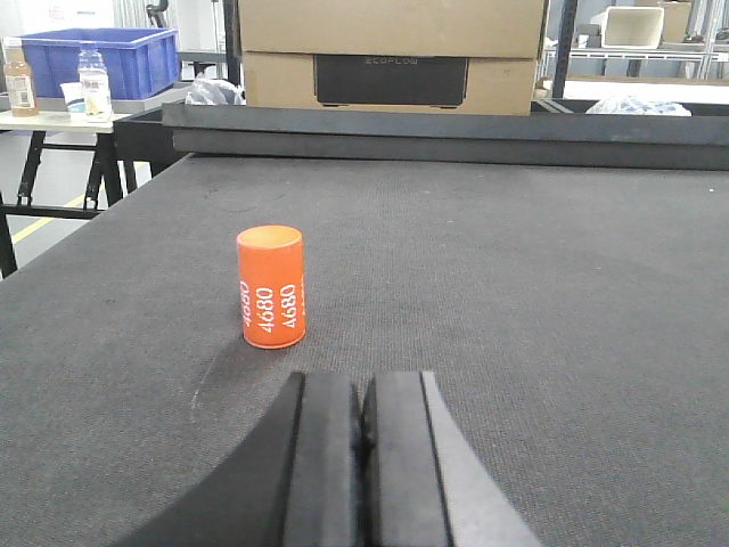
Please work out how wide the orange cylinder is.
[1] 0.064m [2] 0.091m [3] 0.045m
3
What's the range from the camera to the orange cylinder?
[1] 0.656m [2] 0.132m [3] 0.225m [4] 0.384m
4
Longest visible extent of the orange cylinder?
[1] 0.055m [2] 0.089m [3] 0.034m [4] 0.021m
2
